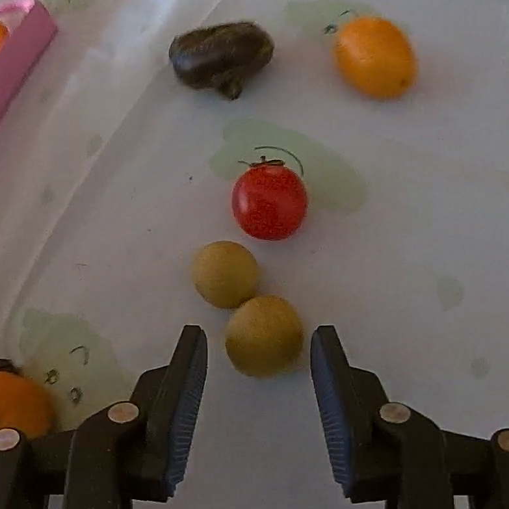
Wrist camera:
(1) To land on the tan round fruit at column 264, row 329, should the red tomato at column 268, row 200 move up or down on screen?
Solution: down
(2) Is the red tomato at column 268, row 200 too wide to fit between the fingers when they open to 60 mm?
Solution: no
